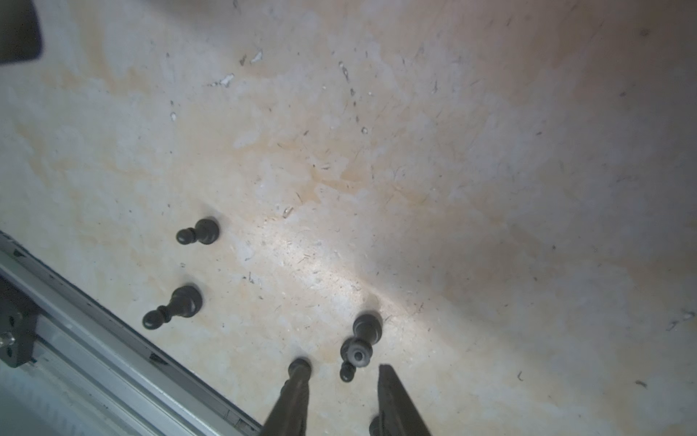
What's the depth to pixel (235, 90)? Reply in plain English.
5.4in from the camera.
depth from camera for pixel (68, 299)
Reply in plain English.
Depth: 8.1in.
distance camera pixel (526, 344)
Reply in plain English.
Around 5.0in.
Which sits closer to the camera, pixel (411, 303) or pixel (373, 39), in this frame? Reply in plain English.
Looks like pixel (373, 39).
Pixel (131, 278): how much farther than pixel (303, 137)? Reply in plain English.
Pixel (131, 278) is farther by 2.0in.
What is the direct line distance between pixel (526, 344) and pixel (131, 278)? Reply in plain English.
Best guess: 10.4in.
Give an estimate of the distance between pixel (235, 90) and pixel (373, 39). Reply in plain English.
I'd say 3.1in.
